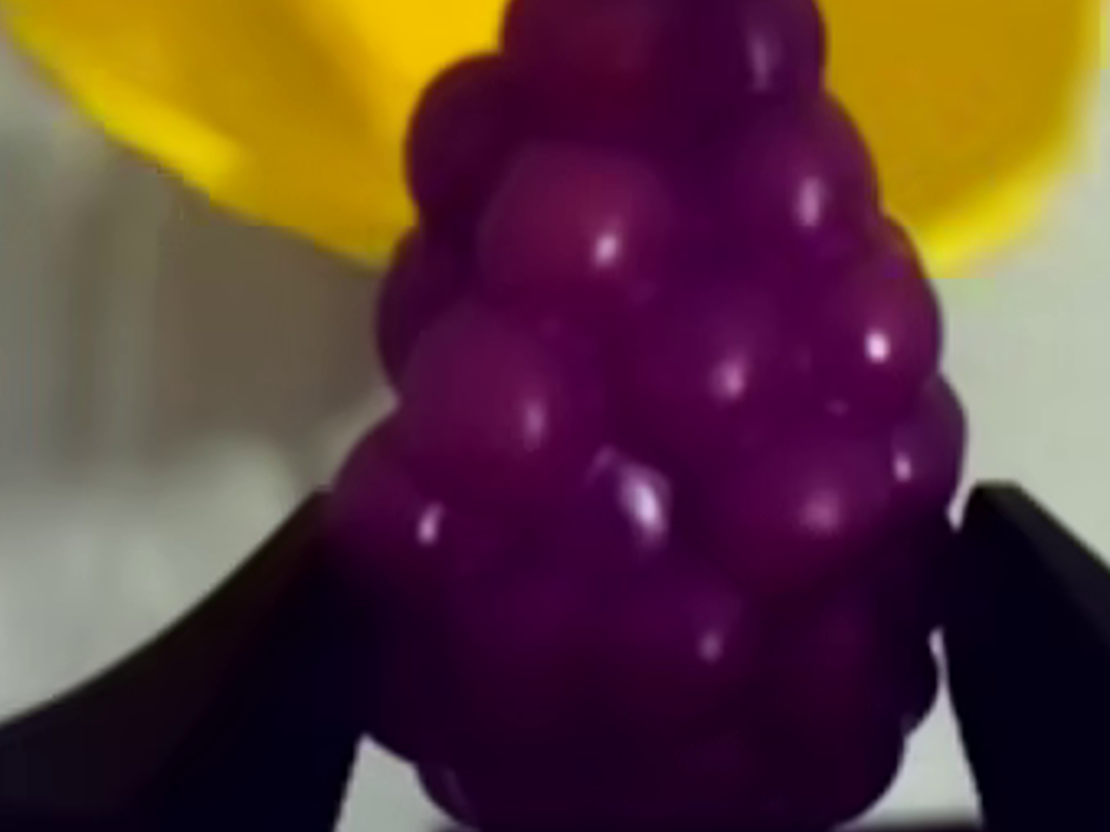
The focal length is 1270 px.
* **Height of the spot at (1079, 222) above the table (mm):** 0
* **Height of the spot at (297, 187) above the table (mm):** 112
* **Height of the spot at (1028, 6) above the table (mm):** 94
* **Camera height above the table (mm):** 311
